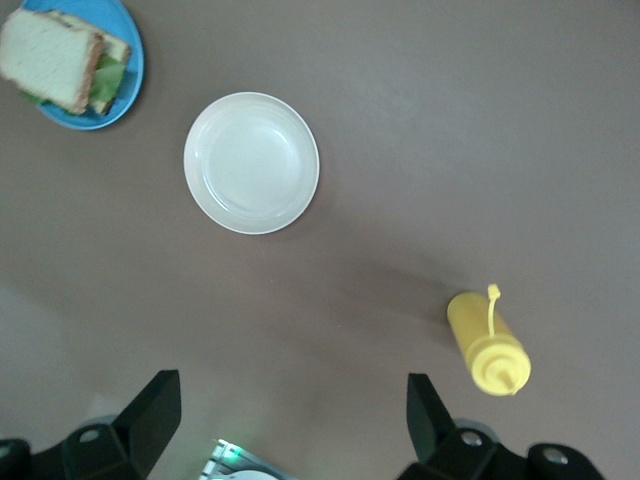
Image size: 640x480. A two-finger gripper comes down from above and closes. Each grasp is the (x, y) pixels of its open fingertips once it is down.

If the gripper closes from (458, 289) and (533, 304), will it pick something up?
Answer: No

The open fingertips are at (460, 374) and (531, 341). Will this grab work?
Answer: Yes

